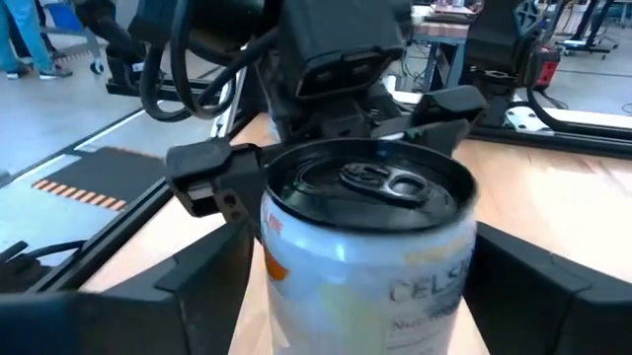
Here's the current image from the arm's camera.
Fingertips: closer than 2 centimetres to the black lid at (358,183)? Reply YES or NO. NO
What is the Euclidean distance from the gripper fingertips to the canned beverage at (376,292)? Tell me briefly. The distance separating the canned beverage at (376,292) from the fingertips is 40 millimetres.
